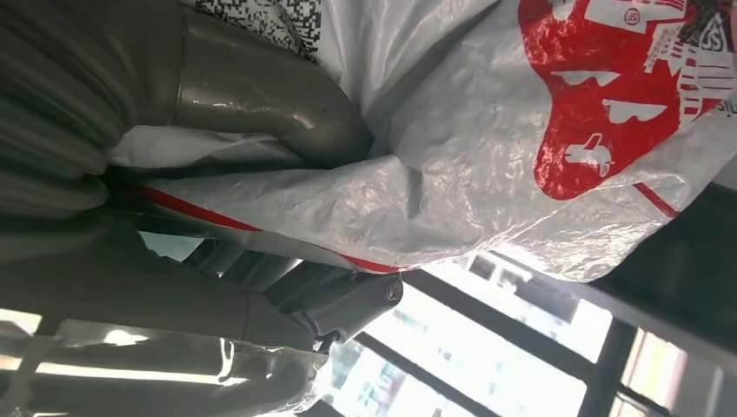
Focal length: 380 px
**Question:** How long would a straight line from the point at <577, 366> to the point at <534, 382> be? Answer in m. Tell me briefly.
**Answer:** About 0.31 metres.

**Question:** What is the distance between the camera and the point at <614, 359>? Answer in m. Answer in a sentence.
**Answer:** That's 2.54 metres.

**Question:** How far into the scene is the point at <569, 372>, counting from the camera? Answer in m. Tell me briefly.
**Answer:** Close to 2.56 metres.

